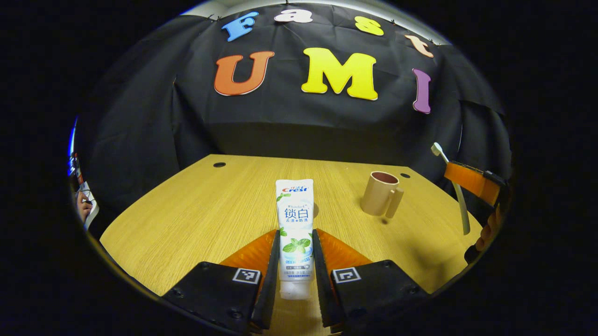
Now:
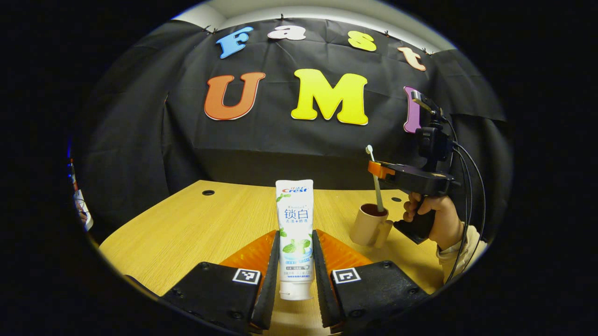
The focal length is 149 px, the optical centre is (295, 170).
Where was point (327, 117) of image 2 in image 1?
[337, 91]
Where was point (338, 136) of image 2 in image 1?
[348, 109]
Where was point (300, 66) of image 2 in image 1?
[309, 45]
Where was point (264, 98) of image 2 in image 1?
[274, 74]
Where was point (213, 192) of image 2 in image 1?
[224, 164]
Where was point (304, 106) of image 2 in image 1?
[314, 81]
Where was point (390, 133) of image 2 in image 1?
[400, 109]
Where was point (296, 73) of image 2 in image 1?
[305, 51]
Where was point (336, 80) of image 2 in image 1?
[345, 58]
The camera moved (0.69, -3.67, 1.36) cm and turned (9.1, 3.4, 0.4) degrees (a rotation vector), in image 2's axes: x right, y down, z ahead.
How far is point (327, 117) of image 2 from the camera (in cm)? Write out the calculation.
In image 1: (337, 91)
Lens distortion: too large to triangulate
Depth by eye ≈ 58.8 cm
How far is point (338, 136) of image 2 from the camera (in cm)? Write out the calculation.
In image 1: (348, 109)
Lens distortion: too large to triangulate
Depth by eye ≈ 60.7 cm
